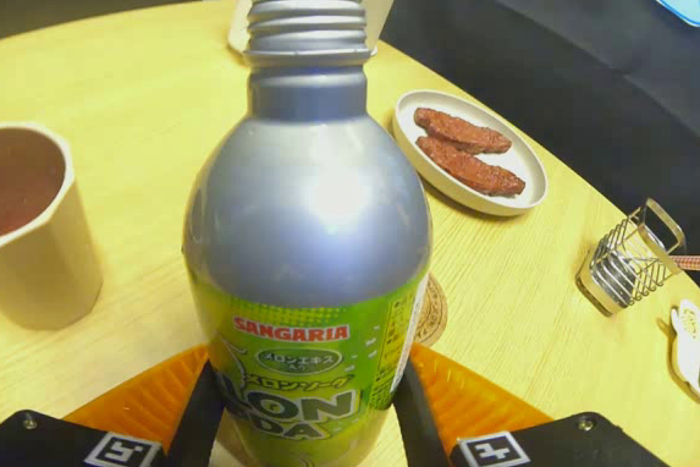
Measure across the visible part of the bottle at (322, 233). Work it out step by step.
Actual size ≈ 5.7 cm
Opposite edges: (185, 233), (430, 233)
Size in the image = 430 - 185 = 245 px
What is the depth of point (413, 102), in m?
0.450
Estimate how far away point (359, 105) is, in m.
0.089
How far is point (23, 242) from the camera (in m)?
0.134
